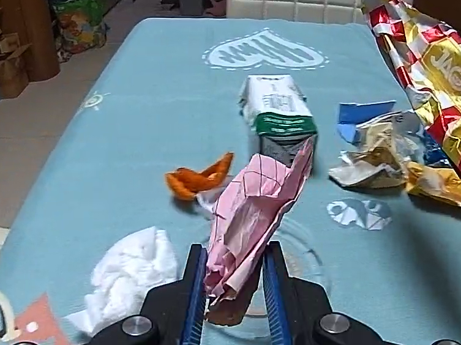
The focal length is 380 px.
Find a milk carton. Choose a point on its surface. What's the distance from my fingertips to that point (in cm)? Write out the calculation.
Where the fingertips would meet: pixel (234, 257), depth ≈ 13.1 cm
Milk carton: pixel (280, 122), depth ≈ 28.7 cm
Ahead = object depth - fingertip depth = 28.7 - 13.1 = 15.6 cm
Right of the fingertips ≈ 3.5 cm
Down from the fingertips ≈ -6.3 cm
Total distance = √(ahead² + right² + down²) = √(15.6² + 3.5² + (-6.3)²) = 17.2 cm
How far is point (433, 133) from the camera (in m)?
0.163
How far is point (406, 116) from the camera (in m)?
0.329
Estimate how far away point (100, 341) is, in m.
0.071
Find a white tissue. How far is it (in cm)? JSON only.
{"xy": [141, 263], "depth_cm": 20.2}
